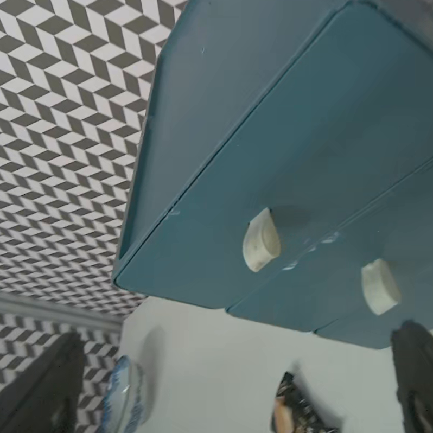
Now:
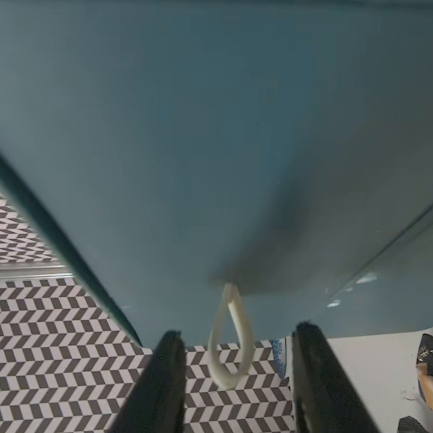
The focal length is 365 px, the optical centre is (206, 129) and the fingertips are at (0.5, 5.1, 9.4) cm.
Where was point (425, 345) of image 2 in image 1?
[285, 381]
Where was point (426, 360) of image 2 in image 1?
[284, 393]
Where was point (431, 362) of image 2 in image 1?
[287, 395]
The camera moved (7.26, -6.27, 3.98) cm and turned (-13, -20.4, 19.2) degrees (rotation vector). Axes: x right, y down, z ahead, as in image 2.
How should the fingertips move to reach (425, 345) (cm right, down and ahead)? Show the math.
In image 1: (285, 381)
Lens distortion: small
With the camera's turn undone = (285, 381) rotated by (13, 20.4, -19.2) degrees = (493, 246)
Parallax in y = 246 - 345 = -99 px
Pixels from centre = 246 - 129 = 117 px
Depth = (focal length × move down - pixels from centre × move ahead) / parallax = (365 × (-6.27) - 117 × 3.98) / (-99) = (-2288.55 - 465.66) / (-99) = -2754.21 / (-99) = 27.8 cm
Right of the camera ≈ 16.6 cm
Down from the camera ≈ 15.3 cm
From the fingertips = (right, down, depth) - fingertips = (16.6, 15.3, 27.8) - (0.5, 5.1, 9.4) = (16.1, 10.2, 18.4) cm
Between the fingers? no
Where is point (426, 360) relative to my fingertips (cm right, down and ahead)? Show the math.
In image 1: (284, 393)
Lens distortion: small
With the camera's turn undone = (284, 393) rotated by (13, 20.4, -19.2) degrees = (495, 257)
Parallax in y = 257 - 360 = -103 px
Pixels from centre = 257 - 129 = 128 px
Depth = (focal length × move down - pixels from centre × move ahead) / parallax = (365 × (-6.27) - 128 × 3.98) / (-103) = (-2288.55 - 509.44) / (-103) = -2797.99 / (-103) = 27.2 cm
Right of the camera ≈ 16.3 cm
Down from the camera ≈ 16.0 cm
From the fingertips = (right, down, depth) - fingertips = (16.3, 16.0, 27.2) - (0.5, 5.1, 9.4) = (15.8, 10.9, 17.8) cm
Between the fingers? no
